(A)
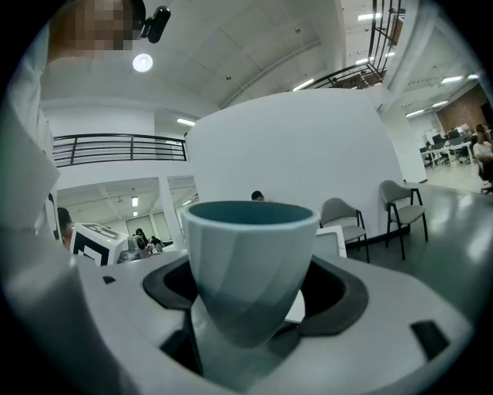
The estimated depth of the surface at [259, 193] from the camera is 5.7 ft.
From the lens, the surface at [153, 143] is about 8.4 ft away.
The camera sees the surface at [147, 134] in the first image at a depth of 8.3 ft.
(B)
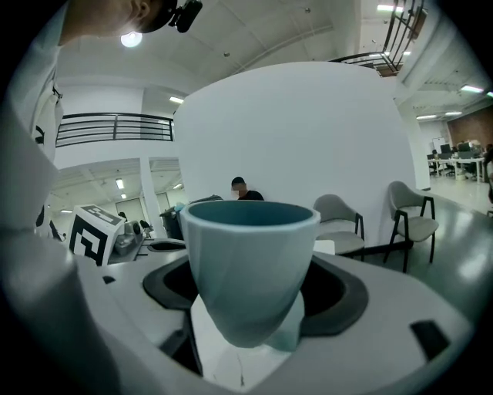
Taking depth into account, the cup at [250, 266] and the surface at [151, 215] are 9.7 ft apart.
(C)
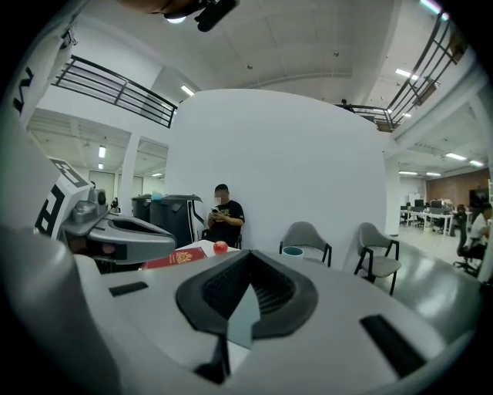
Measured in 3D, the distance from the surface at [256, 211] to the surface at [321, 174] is 2.9 ft.
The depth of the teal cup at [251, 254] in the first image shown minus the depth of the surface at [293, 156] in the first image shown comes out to -4.9 ft.
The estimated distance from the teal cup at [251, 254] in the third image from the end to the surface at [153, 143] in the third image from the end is 12.9 ft.
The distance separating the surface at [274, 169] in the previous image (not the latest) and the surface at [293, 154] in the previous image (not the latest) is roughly 1.0 ft.
